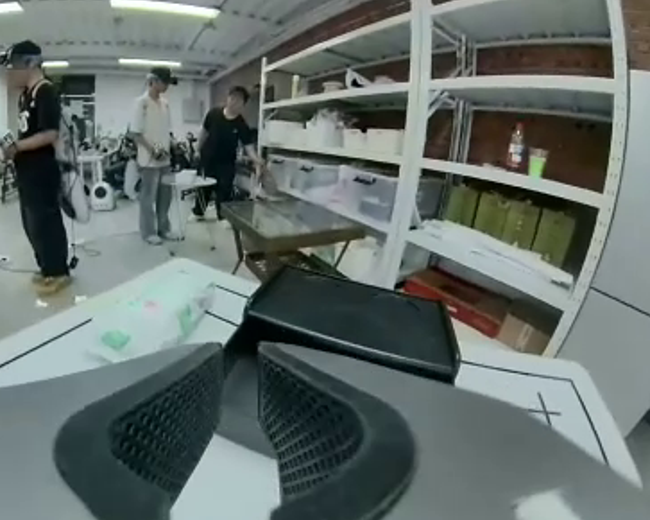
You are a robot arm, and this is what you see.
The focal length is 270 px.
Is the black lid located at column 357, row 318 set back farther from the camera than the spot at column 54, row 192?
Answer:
no
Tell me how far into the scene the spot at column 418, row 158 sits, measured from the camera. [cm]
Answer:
approx. 153.8 cm
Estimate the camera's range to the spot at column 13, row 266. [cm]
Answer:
approx. 127.2 cm
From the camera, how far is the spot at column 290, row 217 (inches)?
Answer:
approx. 57.4 in
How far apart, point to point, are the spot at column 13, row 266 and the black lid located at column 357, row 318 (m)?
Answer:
approx. 2.626 m
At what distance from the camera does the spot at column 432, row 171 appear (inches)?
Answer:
approx. 79.1 in
